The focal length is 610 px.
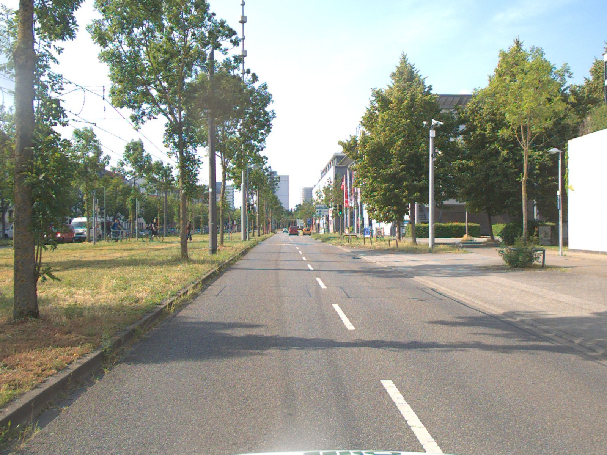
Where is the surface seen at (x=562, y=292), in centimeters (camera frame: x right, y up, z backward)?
(576, -137, -1348)

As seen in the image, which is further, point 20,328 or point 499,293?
point 499,293

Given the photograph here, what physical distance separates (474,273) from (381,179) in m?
20.9

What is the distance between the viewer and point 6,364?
596 cm

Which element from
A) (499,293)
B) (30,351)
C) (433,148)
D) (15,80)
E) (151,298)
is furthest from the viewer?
(433,148)

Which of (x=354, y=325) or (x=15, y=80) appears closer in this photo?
(x=15, y=80)

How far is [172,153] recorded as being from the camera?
2117 centimetres

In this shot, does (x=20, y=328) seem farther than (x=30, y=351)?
Yes

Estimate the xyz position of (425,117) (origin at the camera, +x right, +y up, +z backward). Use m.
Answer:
(7.65, 6.56, -38.01)

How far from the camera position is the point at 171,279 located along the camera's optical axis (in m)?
14.5

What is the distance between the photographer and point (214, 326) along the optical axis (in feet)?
30.4

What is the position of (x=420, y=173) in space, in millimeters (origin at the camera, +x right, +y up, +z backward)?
(7763, 3393, -40293)

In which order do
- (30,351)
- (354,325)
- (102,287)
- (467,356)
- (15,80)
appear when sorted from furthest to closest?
1. (102,287)
2. (354,325)
3. (15,80)
4. (467,356)
5. (30,351)

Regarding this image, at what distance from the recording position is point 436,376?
20.7ft

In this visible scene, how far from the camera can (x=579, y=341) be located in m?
8.39

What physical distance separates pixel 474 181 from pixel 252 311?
33290 millimetres

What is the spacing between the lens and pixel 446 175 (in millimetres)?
38466

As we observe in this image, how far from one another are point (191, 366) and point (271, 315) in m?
3.86

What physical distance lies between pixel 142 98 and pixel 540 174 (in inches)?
1015

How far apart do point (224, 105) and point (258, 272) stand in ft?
20.6

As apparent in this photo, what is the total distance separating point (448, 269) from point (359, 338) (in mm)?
12949

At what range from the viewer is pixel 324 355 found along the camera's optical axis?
7189 mm

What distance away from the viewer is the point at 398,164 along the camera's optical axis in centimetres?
3733
